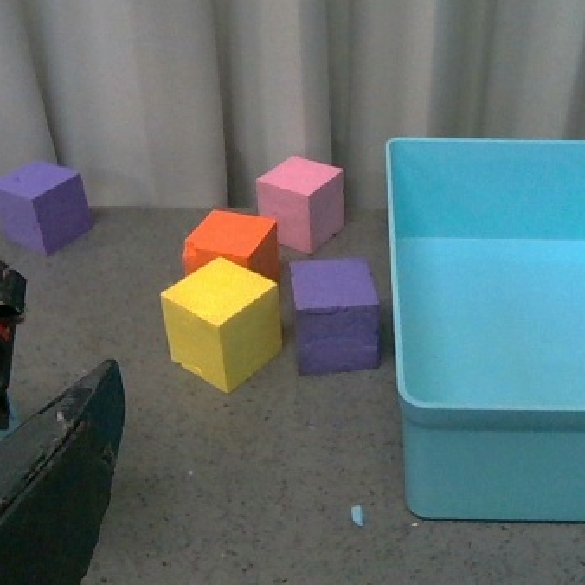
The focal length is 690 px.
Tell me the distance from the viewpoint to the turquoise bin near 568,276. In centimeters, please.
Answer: 60.5 cm
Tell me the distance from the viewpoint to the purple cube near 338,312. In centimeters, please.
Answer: 47.5 cm
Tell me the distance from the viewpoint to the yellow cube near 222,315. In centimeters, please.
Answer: 46.3 cm
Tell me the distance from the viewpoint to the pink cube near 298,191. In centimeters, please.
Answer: 62.7 cm
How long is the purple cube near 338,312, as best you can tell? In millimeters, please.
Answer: 82 mm
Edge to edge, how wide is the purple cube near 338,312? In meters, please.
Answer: 0.059 m
